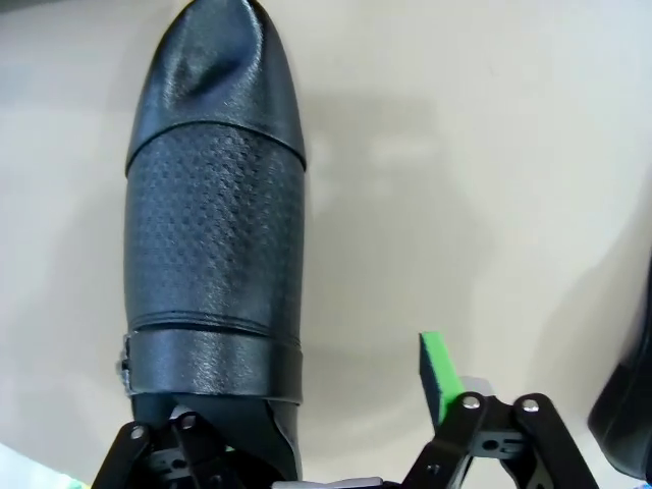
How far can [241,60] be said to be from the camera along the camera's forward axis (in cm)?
13.3

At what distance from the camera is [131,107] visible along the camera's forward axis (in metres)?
0.17

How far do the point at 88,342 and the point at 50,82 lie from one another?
0.544ft

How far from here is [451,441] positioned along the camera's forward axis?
80 millimetres

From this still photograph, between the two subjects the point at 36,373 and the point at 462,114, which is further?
the point at 36,373

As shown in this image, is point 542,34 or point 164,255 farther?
point 542,34

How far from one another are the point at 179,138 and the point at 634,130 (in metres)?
0.27

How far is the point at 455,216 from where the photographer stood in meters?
0.19

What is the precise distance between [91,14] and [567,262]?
1.071 feet

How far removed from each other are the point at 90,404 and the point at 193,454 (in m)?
0.20

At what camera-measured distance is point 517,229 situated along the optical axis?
7.66 inches

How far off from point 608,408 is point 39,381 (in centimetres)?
45.6

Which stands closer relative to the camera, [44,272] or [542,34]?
[542,34]

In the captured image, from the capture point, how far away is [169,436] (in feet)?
0.30

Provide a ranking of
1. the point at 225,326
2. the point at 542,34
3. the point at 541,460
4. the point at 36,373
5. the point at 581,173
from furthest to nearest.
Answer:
the point at 36,373, the point at 581,173, the point at 542,34, the point at 225,326, the point at 541,460

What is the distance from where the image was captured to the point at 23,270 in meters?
0.19

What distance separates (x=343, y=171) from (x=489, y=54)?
0.344ft

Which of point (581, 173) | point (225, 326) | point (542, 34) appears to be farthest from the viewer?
point (581, 173)

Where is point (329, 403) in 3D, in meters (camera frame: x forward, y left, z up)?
(0.219, -0.001, -0.097)

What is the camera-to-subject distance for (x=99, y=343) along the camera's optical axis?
0.20 metres

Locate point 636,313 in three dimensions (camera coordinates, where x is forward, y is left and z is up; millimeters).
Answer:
(218, -247, -51)

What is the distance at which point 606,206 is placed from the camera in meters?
0.19

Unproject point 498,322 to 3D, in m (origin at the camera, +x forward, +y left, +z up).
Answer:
(0.210, -0.106, -0.045)
